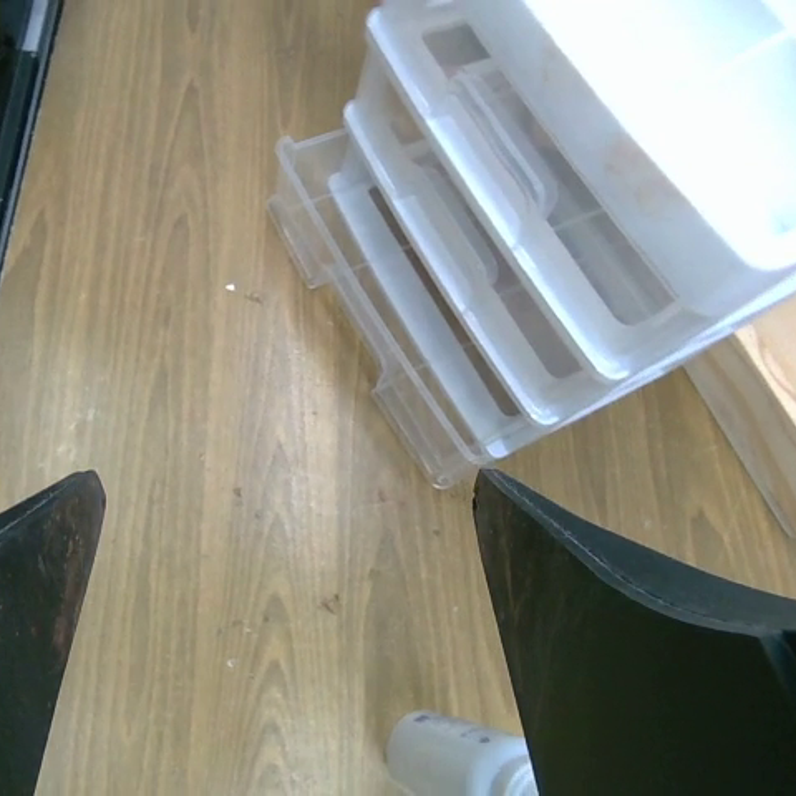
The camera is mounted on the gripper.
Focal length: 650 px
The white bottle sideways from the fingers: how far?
6.2cm right.
